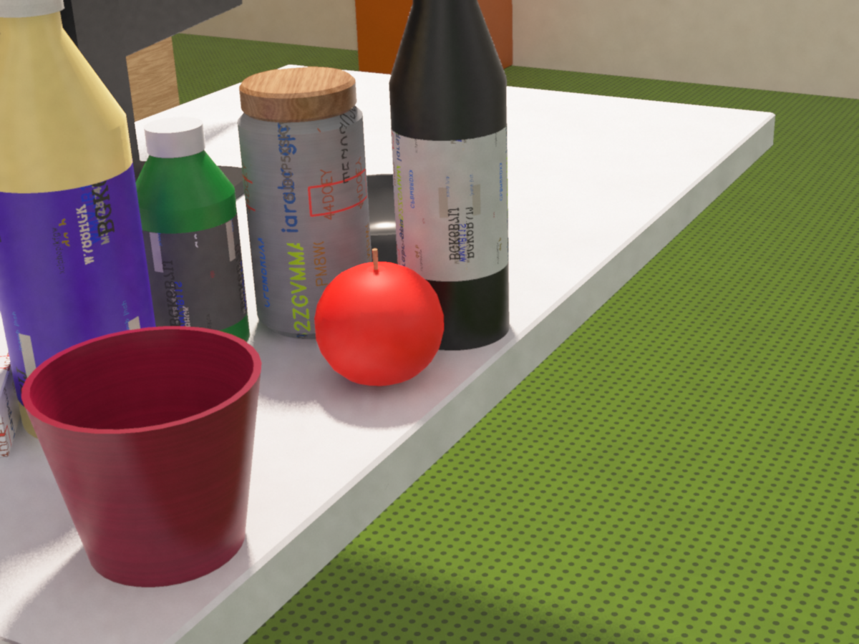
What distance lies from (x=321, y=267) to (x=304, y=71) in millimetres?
106

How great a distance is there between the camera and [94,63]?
81.4 cm

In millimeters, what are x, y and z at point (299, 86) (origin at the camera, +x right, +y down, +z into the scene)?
(-66, -120, 644)

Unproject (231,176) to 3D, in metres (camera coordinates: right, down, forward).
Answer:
(-0.146, -0.107, 0.930)

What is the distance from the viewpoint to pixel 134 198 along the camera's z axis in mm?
577

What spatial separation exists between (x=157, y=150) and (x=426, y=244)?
14.4 centimetres

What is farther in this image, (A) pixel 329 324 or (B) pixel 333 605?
(B) pixel 333 605

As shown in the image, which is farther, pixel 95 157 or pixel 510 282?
pixel 510 282

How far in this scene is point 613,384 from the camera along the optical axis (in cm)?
197.8

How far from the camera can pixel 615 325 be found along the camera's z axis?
217.8 centimetres

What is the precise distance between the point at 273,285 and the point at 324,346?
7.4 cm

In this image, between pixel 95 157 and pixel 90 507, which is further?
pixel 95 157

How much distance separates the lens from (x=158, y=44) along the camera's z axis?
2.54 meters

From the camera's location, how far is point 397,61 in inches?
24.77

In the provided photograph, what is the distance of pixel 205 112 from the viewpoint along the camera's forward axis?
1.14 m

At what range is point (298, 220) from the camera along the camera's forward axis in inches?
25.80

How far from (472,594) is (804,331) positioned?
35.72 inches
